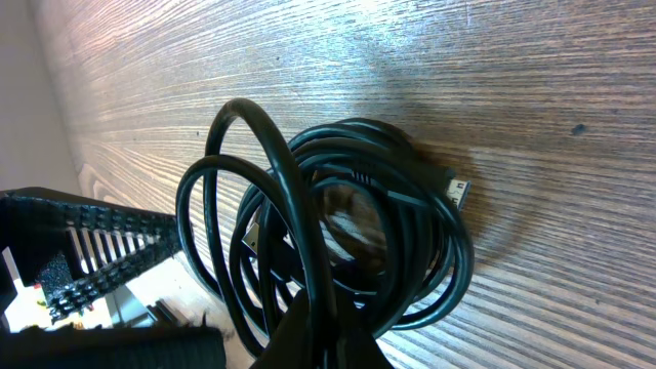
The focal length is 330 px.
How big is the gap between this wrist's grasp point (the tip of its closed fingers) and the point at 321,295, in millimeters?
20

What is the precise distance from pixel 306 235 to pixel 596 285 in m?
0.099

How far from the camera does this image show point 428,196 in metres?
0.107

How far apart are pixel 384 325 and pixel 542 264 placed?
0.060m

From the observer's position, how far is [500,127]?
0.114 m

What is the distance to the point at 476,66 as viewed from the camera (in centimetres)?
11.5

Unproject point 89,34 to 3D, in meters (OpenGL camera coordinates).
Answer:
(-0.293, 0.187, -0.411)

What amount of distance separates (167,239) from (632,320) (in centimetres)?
19.3

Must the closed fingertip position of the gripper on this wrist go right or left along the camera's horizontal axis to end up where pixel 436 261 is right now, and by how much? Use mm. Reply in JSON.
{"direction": "right", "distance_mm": 43}

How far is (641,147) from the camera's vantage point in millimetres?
91

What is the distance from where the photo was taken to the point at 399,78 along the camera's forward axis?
136 millimetres

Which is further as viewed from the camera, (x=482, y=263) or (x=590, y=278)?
(x=482, y=263)

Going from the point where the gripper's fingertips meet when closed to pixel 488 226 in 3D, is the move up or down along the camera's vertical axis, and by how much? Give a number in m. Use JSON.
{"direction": "up", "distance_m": 0.019}

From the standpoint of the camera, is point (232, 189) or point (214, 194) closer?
point (214, 194)

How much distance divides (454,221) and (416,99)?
2.12 inches

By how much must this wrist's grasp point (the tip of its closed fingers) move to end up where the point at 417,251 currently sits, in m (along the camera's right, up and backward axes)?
(0.034, 0.010, -0.026)

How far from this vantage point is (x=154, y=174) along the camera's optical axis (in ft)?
1.215

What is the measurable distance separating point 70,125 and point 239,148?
0.609 metres

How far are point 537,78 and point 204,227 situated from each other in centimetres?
28.4

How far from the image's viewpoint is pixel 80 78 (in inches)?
19.58

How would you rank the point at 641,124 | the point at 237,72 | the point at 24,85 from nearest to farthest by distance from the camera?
the point at 641,124 < the point at 237,72 < the point at 24,85

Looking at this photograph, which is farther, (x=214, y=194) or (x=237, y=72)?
(x=237, y=72)

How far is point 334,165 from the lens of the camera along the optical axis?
0.133m

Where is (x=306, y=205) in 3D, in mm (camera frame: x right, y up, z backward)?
(-4, -5, -79)

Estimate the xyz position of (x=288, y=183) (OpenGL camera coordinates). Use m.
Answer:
(-0.009, 0.000, -0.080)

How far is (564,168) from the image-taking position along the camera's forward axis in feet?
0.342

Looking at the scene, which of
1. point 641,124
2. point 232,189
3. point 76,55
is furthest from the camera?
point 76,55
